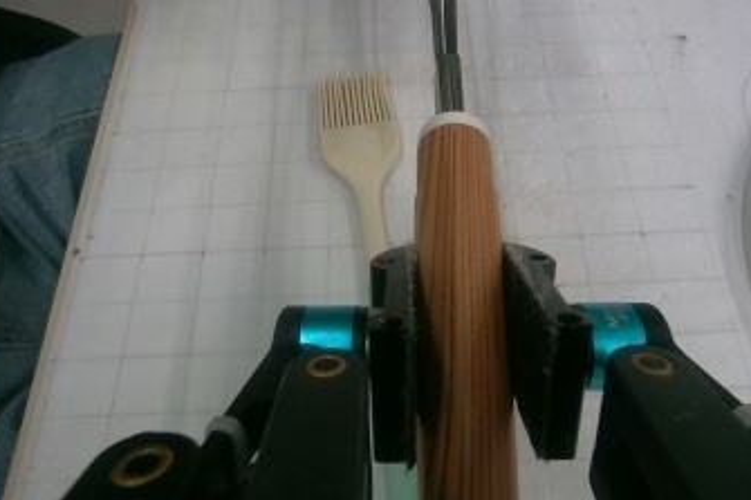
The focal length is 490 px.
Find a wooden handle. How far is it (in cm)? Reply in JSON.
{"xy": [469, 454], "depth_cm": 7.1}
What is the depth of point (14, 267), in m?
0.279
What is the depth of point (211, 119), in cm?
21.0
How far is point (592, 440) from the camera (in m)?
0.154
